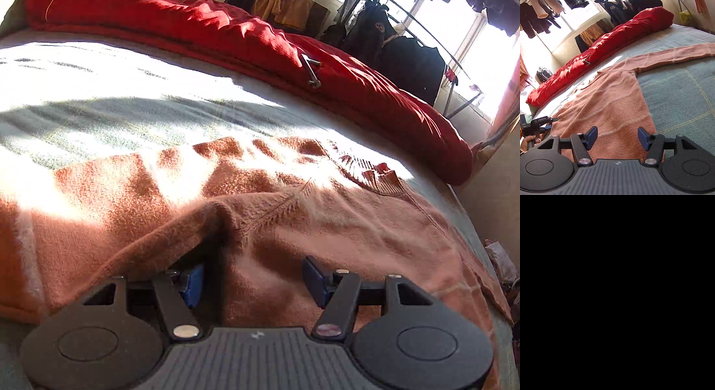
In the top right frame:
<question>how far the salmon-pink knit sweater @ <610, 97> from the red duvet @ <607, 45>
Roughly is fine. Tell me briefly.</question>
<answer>Close to 55 centimeters.</answer>
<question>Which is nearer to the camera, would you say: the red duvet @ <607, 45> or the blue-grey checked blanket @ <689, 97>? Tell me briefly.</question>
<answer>The blue-grey checked blanket, I think.</answer>
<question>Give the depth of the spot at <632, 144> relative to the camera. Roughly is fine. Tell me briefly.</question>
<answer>Close to 20 centimeters.</answer>
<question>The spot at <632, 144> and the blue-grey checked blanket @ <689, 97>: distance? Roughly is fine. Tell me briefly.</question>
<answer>Close to 16 centimeters.</answer>
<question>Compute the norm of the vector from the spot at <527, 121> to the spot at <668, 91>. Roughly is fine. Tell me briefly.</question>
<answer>It comes to 143 centimeters.</answer>
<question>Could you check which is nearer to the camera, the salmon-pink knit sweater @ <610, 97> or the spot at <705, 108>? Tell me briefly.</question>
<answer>The spot at <705, 108> is the nearer one.</answer>
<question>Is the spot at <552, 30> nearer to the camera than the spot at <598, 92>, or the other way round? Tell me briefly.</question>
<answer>I'd say the spot at <598, 92>.</answer>
